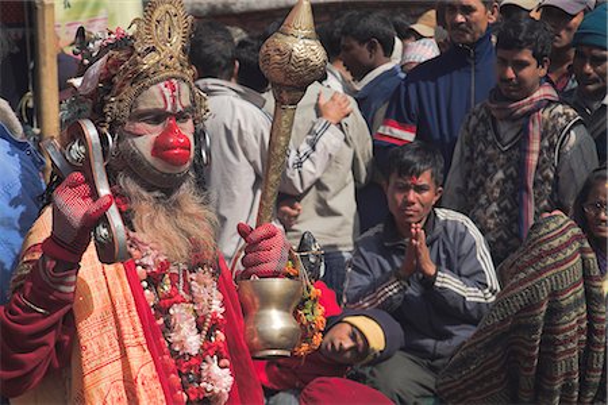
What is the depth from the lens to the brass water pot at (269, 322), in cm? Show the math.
Opposite edges: (269, 277), (269, 357)
Actual span parallel to the image plane ≈ 24.2 cm
Span in pixels = 357 - 277 = 80 px
Focal length ≈ 1360 px
Distance from the camera = focal length × actual span / span in pixels = 1360 × 24.2 / 80 = 411.4 cm
